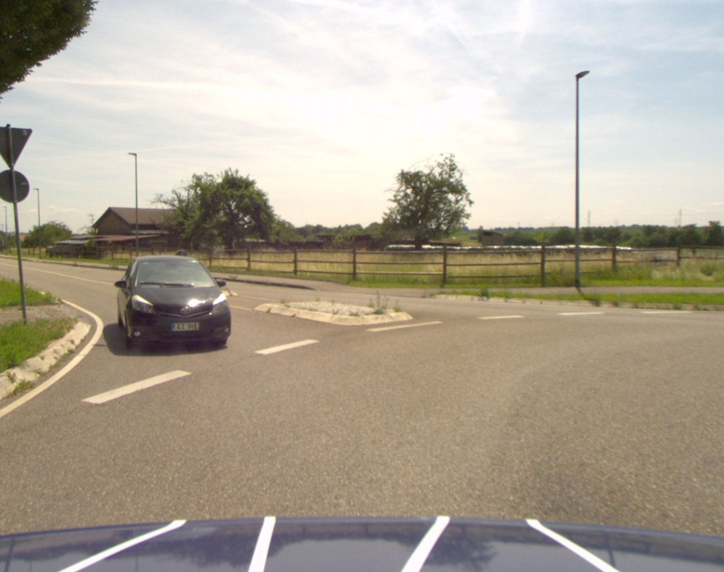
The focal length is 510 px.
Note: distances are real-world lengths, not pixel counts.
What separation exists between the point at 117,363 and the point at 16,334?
105 inches

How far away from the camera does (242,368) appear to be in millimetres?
7302

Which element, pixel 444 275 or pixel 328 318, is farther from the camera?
pixel 444 275

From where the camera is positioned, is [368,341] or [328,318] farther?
[328,318]

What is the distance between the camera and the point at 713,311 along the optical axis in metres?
17.0

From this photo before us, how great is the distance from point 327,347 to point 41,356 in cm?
463

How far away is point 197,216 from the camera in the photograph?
48399 mm

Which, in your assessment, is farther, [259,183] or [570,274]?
[259,183]

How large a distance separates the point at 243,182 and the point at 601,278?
100ft

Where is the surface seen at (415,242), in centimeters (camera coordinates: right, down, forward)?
(365, -342, 4147)

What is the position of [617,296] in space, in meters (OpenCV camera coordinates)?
(8.53, 0.29, 19.81)

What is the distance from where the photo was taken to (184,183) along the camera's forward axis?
5189 cm

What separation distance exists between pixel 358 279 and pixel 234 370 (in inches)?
643

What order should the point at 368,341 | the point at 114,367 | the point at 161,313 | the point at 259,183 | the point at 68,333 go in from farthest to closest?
the point at 259,183
the point at 368,341
the point at 68,333
the point at 161,313
the point at 114,367

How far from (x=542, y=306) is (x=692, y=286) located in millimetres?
8734

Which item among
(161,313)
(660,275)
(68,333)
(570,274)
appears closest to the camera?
(161,313)

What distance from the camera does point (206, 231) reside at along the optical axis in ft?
137

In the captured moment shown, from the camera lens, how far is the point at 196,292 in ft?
27.4

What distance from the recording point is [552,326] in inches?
516

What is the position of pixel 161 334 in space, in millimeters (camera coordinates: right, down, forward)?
(-3043, 732, 7263)

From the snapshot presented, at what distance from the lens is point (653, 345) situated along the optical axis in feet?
36.0

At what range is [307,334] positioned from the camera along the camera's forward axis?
10.4 m

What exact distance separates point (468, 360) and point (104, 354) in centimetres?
586
